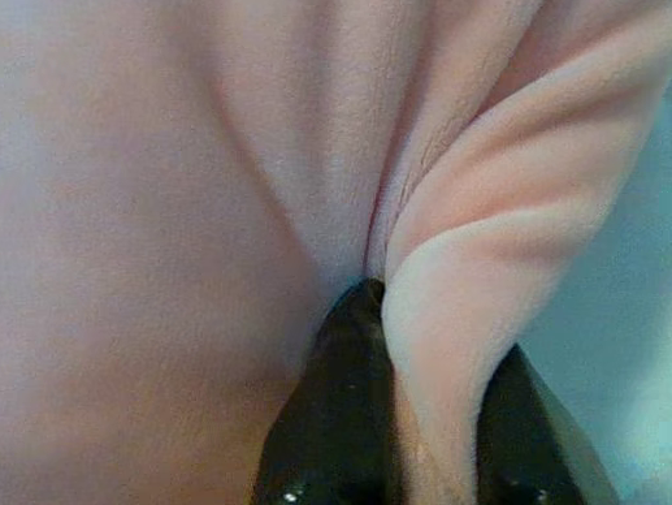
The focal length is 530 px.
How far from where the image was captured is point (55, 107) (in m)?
0.074

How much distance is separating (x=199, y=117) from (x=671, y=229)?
0.096m

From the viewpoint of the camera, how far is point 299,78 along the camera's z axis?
0.251ft

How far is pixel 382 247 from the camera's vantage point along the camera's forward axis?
3.44 inches

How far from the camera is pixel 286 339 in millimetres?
88

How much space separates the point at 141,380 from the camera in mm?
75

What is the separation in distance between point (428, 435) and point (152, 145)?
5.3cm

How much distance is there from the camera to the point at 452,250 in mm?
74

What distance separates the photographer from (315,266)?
8.9 cm

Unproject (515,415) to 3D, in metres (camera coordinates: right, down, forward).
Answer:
(0.021, 0.019, 0.059)

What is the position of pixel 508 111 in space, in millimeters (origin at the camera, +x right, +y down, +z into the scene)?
(25, -20, 76)

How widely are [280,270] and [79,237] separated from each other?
2.9 centimetres

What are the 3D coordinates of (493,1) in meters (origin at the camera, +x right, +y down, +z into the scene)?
(0.021, -0.034, 0.072)

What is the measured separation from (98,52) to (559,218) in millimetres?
66

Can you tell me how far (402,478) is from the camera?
6.0cm

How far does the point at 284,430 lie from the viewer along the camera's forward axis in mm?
64

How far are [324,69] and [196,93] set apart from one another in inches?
0.72
